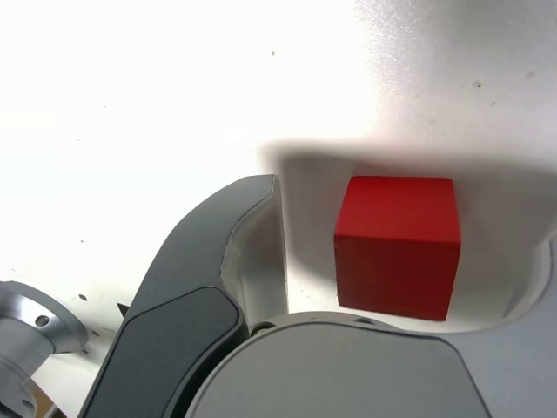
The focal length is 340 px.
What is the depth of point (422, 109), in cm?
12.2
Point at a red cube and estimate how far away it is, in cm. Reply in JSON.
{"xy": [397, 231], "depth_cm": 10.7}
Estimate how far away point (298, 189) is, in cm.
16.1
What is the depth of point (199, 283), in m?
0.076
